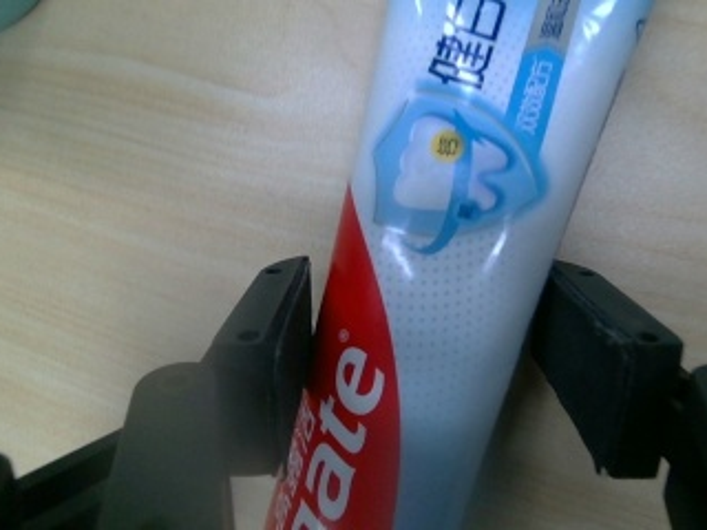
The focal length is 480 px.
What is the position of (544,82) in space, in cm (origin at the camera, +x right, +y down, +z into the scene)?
(3.4, -3.2, 8.2)

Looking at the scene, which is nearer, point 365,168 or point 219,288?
point 365,168

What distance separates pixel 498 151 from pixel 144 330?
0.100 meters

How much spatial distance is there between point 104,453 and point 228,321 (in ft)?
0.075

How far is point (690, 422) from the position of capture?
0.060 m

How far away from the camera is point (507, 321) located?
8.0 cm

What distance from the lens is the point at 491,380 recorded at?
0.246 feet

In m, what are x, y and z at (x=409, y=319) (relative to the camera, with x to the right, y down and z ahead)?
(0.010, 0.009, 0.084)

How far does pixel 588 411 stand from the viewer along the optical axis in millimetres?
73

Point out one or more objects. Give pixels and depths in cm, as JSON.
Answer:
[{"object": "tube", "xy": [442, 221], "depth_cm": 8.4}]

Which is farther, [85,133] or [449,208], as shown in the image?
[85,133]

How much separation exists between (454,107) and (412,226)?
2.3 centimetres

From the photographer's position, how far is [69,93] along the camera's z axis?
0.129m

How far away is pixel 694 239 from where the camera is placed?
0.328ft

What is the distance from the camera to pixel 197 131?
0.400 feet

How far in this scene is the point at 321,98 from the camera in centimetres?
11.5

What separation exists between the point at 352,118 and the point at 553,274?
5.9 centimetres

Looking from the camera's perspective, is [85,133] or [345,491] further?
[85,133]
